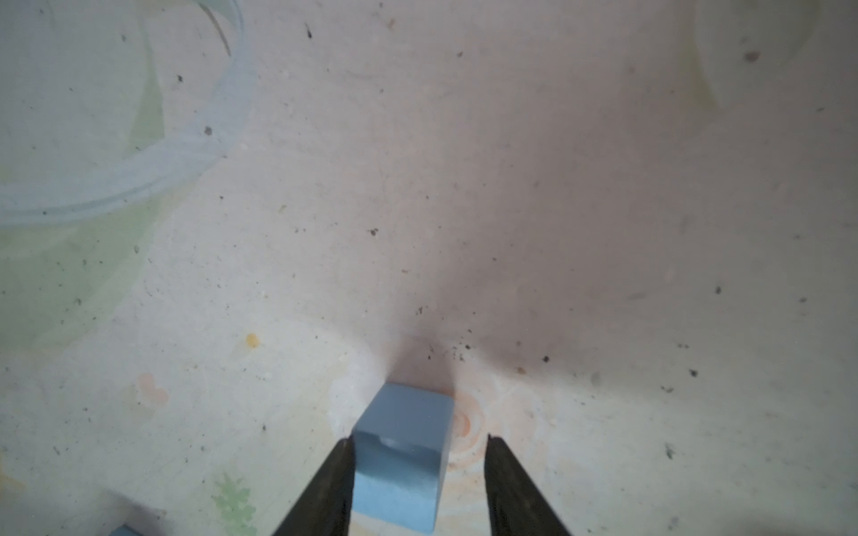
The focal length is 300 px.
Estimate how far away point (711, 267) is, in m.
0.102
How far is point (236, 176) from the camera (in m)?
0.116
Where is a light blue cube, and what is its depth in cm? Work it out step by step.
Pixel: (400, 434)
Edges: (354, 447), (446, 465)
Size in pixels = √((446 - 354)² + (465 - 447)²) = 94 px
Physical size ≈ 2.8 cm
Depth = focal length · physical size / size in pixels = 300 · 2.8 / 94 = 8.9 cm
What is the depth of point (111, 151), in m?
0.121
